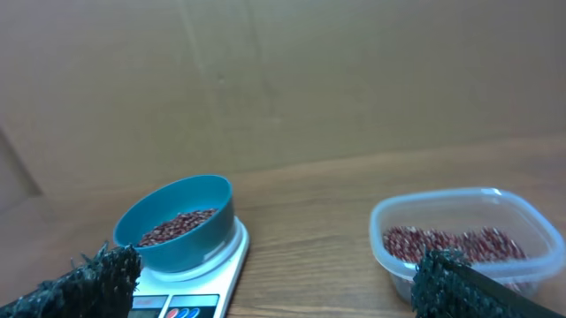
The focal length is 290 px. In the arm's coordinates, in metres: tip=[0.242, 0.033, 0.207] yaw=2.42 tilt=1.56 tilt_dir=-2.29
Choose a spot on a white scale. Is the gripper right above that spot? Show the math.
White scale: at (189, 294)
Going straight down, the gripper lands: below the image
Gap right in the image ~ -0.171 m
Gap up in the image ~ 0.179 m
Image right, in the arm's axes = (cos(yaw), sin(yaw)) = (cos(2.42), sin(2.42)) = (-0.751, 0.661)
Image up, in the arm's axes = (-sin(yaw), cos(yaw)) = (-0.661, -0.751)
Move = gap right * image right + gap up * image up = -0.171 * (-0.751, 0.661) + 0.179 * (-0.661, -0.751) = (0.010, -0.247) m
Goal = tip + move = (0.242, 0.033) + (0.010, -0.247) = (0.252, -0.214) m
Distance to move = sqrt(0.010**2 + (-0.247)**2) = 0.247 m
Lined up (within 0.02 m)? 0.247 >= 0.02, so no
